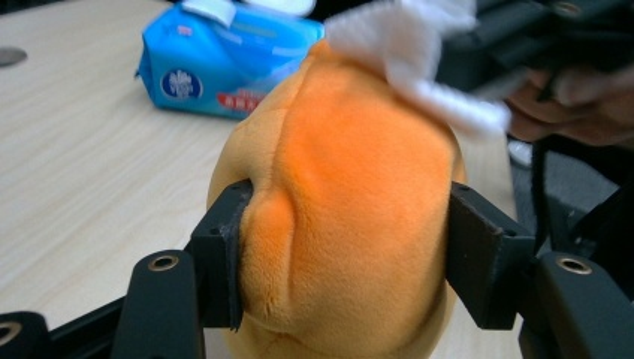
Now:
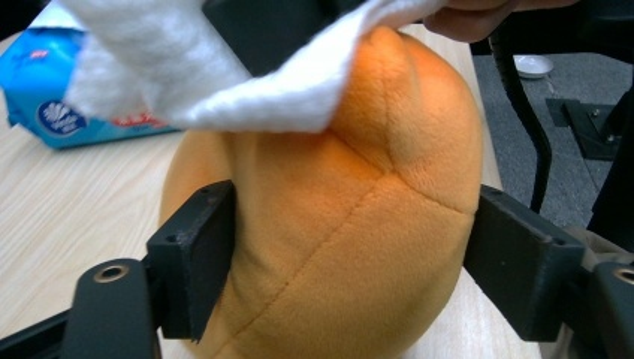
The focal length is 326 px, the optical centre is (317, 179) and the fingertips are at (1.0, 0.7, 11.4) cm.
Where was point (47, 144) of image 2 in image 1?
[152, 99]
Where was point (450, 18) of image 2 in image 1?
[518, 117]
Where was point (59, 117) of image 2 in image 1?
[179, 82]
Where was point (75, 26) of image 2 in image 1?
[222, 19]
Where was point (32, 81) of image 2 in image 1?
[173, 48]
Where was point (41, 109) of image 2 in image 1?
[169, 72]
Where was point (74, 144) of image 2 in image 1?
[175, 107]
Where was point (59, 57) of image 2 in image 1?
[200, 38]
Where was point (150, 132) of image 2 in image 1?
[242, 117]
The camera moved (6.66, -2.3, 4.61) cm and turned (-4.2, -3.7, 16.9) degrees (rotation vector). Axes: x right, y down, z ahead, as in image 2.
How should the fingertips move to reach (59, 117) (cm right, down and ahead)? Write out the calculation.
Same point in image 1: (179, 82)
Lens distortion: small
With the camera's turn undone = (179, 82) rotated by (4.2, 3.7, -16.9) degrees = (175, 100)
Shift in x = 175 - 59 = 116 px
Pixels from centre = 175 - 317 = -142 px
Depth = (focal length * move right - pixels from centre * move ahead) / shift = (326 * 6.66 - (-142) * 4.61) / 116 = (2171.16 - (-654.62)) / 116 = 2825.78 / 116 = 24.4 cm
Right of the camera ~ -19.6 cm
Down from the camera ~ -4.7 cm
Offset = (right, down, depth) - fingertips = (-19.6, -4.7, 24.4) - (1.0, 0.7, 11.4) = (-20.6, -5.4, 13.0) cm
Between the fingers? no
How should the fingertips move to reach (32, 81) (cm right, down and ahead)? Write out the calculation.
Same point in image 1: (173, 48)
Lens distortion: small
With the camera's turn undone = (173, 48) rotated by (4.2, 3.7, -16.9) degrees = (159, 69)
Shift in x = 159 - 32 = 127 px
Pixels from centre = 159 - 317 = -158 px
Depth = (focal length * move right - pixels from centre * move ahead) / shift = (326 * 6.66 - (-158) * 4.61) / 127 = (2171.16 - (-728.38)) / 127 = 2899.54 / 127 = 22.8 cm
Right of the camera ~ -20.2 cm
Down from the camera ~ -7.0 cm
Offset = (right, down, depth) - fingertips = (-20.2, -7.0, 22.8) - (1.0, 0.7, 11.4) = (-21.2, -7.7, 11.4) cm
Between the fingers? no
